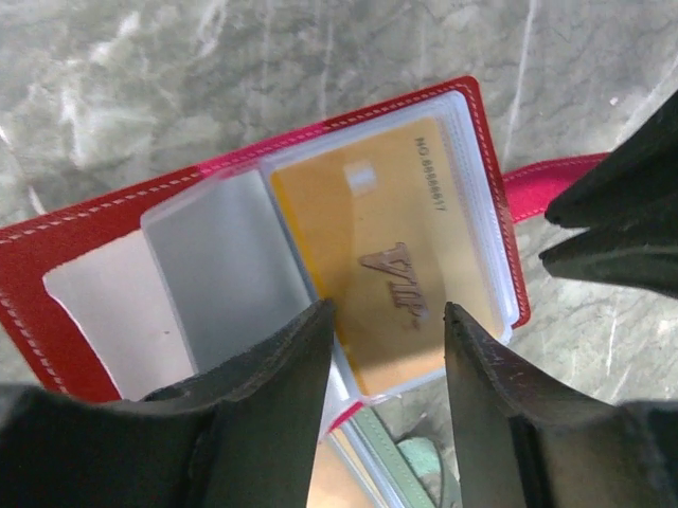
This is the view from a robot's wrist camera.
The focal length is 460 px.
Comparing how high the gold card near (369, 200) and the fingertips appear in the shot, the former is higher.
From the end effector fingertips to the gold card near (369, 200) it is 0.036 m.
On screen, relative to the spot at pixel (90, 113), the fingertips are lower.
